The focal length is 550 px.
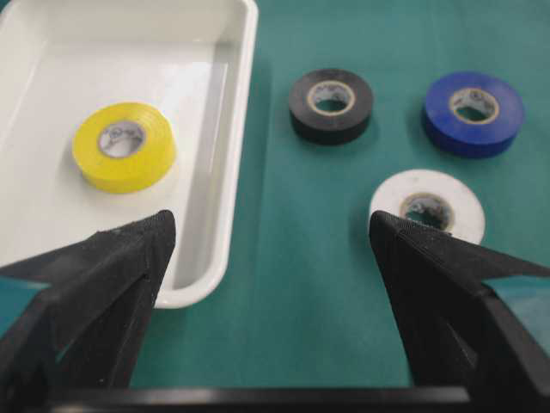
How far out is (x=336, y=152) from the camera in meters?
0.431

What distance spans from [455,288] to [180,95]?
0.396m

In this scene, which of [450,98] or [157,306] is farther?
[450,98]

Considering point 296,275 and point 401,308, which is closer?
point 401,308

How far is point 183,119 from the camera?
0.456 metres

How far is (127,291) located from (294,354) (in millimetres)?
226

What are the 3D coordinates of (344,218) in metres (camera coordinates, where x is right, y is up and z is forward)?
(0.055, -0.011, 0.399)

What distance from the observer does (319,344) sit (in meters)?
0.350

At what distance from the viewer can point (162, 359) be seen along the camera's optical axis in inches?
13.72

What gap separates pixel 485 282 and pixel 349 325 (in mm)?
263

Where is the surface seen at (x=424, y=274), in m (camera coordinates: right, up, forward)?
(0.035, -0.016, 0.122)

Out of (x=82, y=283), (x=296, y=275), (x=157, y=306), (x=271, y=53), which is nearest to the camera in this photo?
(x=82, y=283)

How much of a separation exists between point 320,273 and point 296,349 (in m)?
0.056

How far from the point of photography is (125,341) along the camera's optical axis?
0.427ft

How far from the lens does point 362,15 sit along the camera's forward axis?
51.6 cm

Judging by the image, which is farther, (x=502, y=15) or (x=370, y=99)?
(x=502, y=15)

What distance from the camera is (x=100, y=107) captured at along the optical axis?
0.465 meters

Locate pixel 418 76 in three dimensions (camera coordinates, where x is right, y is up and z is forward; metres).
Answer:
(0.129, 0.109, 0.471)

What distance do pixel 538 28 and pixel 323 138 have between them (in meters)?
0.241

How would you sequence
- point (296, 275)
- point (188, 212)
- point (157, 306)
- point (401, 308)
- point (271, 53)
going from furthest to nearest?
point (271, 53) > point (188, 212) > point (296, 275) > point (157, 306) > point (401, 308)

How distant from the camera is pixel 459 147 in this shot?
0.415 meters

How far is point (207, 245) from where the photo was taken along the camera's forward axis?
0.385 metres
